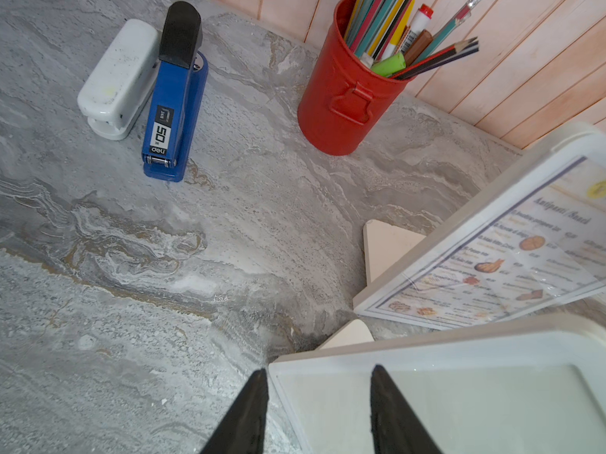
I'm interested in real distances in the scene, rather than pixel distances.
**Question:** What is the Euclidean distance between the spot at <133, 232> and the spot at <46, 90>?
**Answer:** around 14.4 centimetres

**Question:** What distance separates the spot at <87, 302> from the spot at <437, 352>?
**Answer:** around 24.4 centimetres

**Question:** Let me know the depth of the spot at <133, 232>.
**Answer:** around 23.3 centimetres

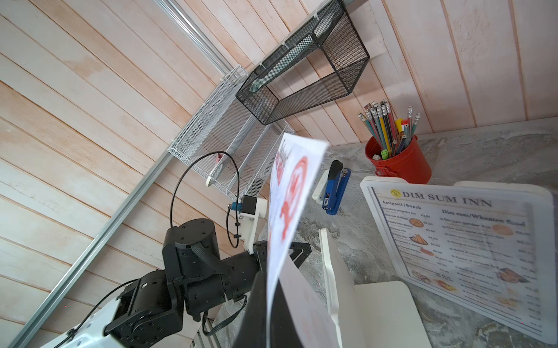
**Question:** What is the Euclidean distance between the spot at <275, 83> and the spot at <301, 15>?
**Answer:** around 24.0 centimetres

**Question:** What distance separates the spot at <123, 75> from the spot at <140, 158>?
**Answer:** around 24.2 centimetres

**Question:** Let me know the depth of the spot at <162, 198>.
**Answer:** around 65.5 centimetres

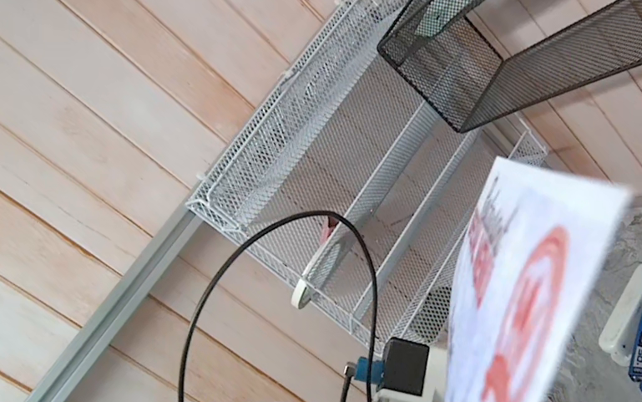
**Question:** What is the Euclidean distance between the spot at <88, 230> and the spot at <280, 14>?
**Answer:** around 33.7 centimetres

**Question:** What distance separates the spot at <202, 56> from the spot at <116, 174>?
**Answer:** around 16.6 centimetres

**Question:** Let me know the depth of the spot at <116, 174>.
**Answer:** around 71.2 centimetres

